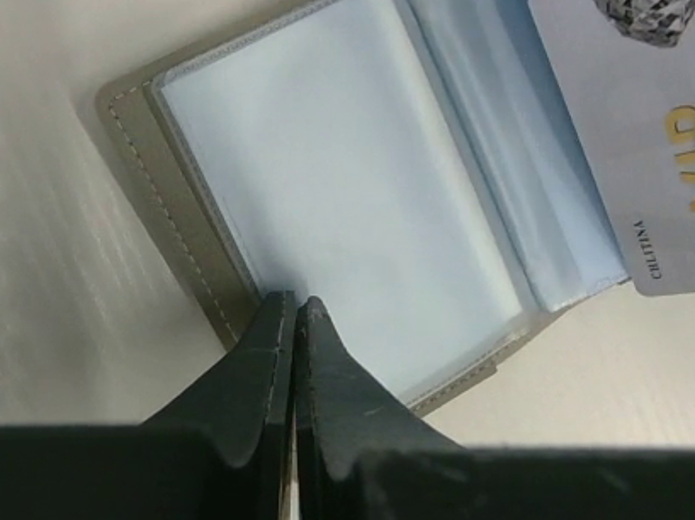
If this photo were cut into a left photo and a right photo, which one, right or left, would the silvery credit card at (680,24) mostly fit into? Answer in JSON.
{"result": "right"}
Does the left side of the frame lie nearer to the silvery credit card at (680,24) than the right side does? Answer in JSON.
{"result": "no"}
